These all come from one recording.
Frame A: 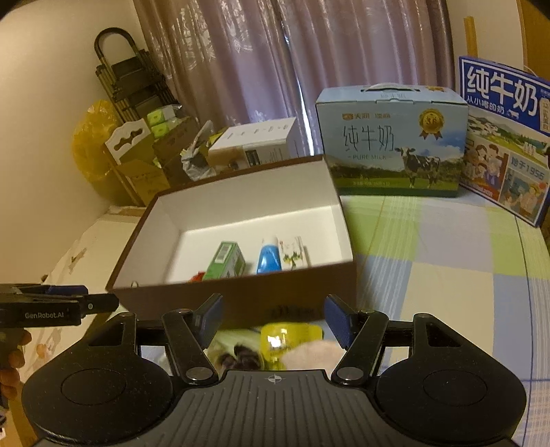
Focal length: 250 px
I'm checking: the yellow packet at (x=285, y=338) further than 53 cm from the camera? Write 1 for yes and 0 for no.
0
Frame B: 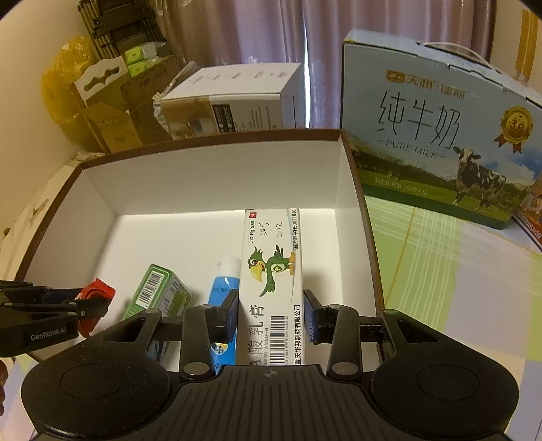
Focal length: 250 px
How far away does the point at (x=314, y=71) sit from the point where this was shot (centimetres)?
103.4 cm
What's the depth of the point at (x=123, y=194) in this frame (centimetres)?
30.7 cm
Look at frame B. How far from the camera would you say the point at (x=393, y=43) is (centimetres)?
17.6 cm
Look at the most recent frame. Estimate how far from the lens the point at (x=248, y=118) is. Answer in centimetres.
29.0 cm
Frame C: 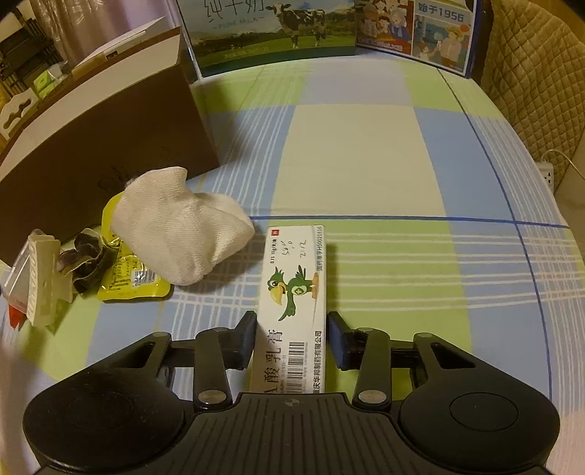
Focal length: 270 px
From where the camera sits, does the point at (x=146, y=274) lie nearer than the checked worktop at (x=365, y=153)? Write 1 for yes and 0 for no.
1
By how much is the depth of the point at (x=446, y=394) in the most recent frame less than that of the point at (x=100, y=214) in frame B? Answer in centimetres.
25.9 cm
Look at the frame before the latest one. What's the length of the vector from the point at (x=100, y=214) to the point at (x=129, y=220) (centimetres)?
4.8 cm
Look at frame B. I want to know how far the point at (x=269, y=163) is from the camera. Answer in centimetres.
26.1 cm
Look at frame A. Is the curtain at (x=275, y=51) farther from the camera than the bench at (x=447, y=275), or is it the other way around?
the curtain
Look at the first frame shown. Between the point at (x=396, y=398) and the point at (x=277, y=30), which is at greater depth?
the point at (x=277, y=30)
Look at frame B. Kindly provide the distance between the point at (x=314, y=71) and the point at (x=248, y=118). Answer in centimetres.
101.2 cm
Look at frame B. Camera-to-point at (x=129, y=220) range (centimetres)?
34.4 cm
